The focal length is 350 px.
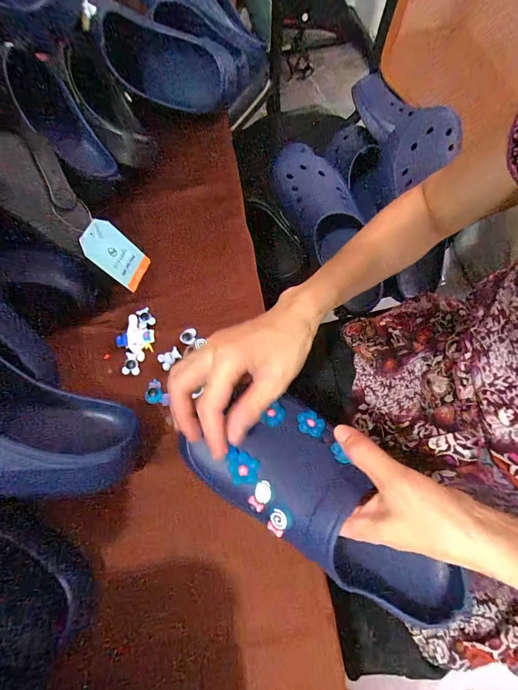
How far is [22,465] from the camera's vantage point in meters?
0.327

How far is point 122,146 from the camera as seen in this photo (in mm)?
476

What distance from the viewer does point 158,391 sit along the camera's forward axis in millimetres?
390

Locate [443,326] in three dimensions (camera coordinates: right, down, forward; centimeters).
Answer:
(22.1, -2.2, 41.4)

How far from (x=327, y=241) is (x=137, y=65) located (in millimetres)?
412

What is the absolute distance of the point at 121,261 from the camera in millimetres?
408

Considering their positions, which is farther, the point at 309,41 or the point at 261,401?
the point at 309,41

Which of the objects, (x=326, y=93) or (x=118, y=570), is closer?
(x=118, y=570)

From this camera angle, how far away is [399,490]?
23.0 cm

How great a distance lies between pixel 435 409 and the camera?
1.223ft

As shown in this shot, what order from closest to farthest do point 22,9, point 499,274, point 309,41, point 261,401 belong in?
point 261,401 → point 499,274 → point 22,9 → point 309,41

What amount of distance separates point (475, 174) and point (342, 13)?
6.773 ft

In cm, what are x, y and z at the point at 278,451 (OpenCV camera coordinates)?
(1.7, 8.9, 29.0)

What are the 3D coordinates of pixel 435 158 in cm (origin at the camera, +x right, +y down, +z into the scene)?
(28.9, -30.7, 56.9)

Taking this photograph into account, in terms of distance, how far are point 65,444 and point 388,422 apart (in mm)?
357

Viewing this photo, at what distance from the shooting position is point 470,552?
0.215 metres

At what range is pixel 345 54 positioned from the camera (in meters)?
1.849

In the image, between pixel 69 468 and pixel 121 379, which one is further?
pixel 121 379

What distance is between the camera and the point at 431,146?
562mm

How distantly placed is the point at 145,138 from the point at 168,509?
0.481m

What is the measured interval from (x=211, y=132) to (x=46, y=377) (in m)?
0.544

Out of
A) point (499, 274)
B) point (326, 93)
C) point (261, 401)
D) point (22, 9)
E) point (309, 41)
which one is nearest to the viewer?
point (261, 401)

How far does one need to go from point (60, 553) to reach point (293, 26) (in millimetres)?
1945
